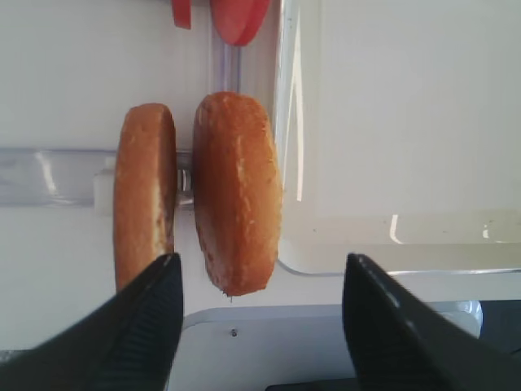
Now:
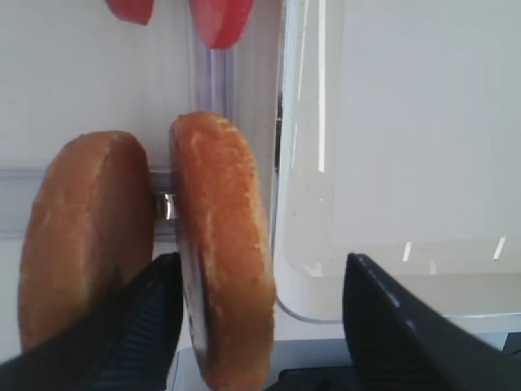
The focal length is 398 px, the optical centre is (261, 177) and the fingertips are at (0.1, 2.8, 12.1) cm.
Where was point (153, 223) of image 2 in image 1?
[175, 192]
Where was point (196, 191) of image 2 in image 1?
[228, 129]
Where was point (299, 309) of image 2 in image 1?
[291, 263]
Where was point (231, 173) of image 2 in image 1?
[252, 118]
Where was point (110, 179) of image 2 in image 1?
[163, 132]
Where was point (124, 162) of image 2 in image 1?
[167, 128]
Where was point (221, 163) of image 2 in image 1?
[244, 111]
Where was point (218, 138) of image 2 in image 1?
[241, 99]
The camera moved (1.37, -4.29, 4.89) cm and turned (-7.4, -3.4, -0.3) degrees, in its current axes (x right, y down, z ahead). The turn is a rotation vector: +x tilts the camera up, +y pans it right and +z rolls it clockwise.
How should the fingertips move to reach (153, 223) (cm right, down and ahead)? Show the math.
In image 1: (175, 192)
Lens distortion: small
Corrected for the turn = (175, 192) rotated by (7.4, 3.4, 0.3) degrees = (199, 140)
Parallax in y = 140 - 223 = -83 px
Pixels from centre = 140 - 177 = -37 px
Depth = (focal length * move down - pixels from centre * move ahead) / parallax = (398 * (-4.29) - (-37) * 4.89) / (-83) = (-1707.42 - (-180.93)) / (-83) = -1526.49 / (-83) = 18.4 cm
Right of the camera = (x - centre x) * depth / focal length = (153 - 261) * 18.4 / 398 = -5.0 cm
Down from the camera = (y - centre y) * depth / focal length = (223 - 177) * 18.4 / 398 = 2.1 cm
Offset = (right, down, depth) - fingertips = (-5.0, 2.1, 18.4) - (0.1, 2.8, 12.1) = (-5.1, -0.7, 6.3) cm
Between the fingers? no
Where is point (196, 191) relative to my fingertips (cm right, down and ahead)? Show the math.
In image 1: (228, 129)
Lens distortion: small
Corrected for the turn = (228, 129) rotated by (7.4, 3.4, 0.3) degrees = (252, 76)
Parallax in y = 76 - 191 = -115 px
Pixels from centre = 76 - 177 = -101 px
Depth = (focal length * move down - pixels from centre * move ahead) / parallax = (398 * (-4.29) - (-101) * 4.89) / (-115) = (-1707.42 - (-493.89)) / (-115) = -1213.53 / (-115) = 10.6 cm
Right of the camera = (x - centre x) * depth / focal length = (196 - 261) * 10.6 / 398 = -1.7 cm
Down from the camera = (y - centre y) * depth / focal length = (191 - 177) * 10.6 / 398 = 0.4 cm
Offset = (right, down, depth) - fingertips = (-1.7, 0.4, 10.6) - (0.1, 2.8, 12.1) = (-1.8, -2.4, -1.5) cm
Between the fingers? no
